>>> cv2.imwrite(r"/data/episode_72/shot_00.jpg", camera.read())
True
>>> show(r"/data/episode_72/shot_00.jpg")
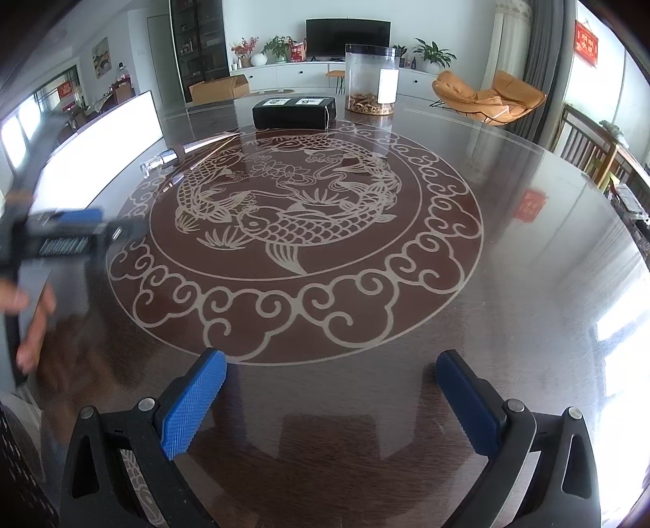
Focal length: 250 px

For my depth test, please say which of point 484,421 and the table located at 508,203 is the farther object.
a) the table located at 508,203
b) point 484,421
a)
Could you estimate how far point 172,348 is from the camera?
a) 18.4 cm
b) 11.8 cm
b)
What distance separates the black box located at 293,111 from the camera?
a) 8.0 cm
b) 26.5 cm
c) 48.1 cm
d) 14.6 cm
b)
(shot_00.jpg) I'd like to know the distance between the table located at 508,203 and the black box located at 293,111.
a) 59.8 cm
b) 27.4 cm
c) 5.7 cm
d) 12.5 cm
b)
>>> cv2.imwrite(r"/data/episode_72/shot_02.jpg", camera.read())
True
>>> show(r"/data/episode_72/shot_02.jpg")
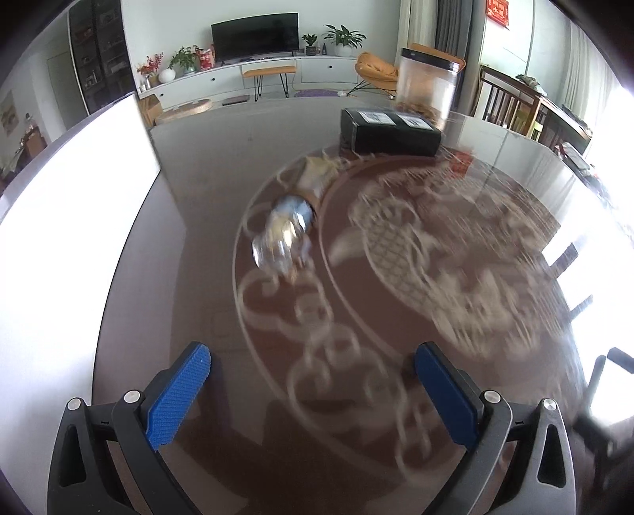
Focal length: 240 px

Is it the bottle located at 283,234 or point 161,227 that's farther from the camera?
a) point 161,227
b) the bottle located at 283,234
a)
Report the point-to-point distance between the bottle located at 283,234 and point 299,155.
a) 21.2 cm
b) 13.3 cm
b)
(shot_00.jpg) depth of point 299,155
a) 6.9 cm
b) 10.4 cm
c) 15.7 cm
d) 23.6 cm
d)
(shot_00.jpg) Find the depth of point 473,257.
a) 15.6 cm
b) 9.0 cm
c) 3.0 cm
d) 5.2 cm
a)
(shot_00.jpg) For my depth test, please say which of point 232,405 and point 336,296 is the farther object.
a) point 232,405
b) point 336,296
b)
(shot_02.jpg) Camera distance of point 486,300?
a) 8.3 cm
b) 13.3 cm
b)
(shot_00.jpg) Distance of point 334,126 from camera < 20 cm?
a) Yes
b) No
b)
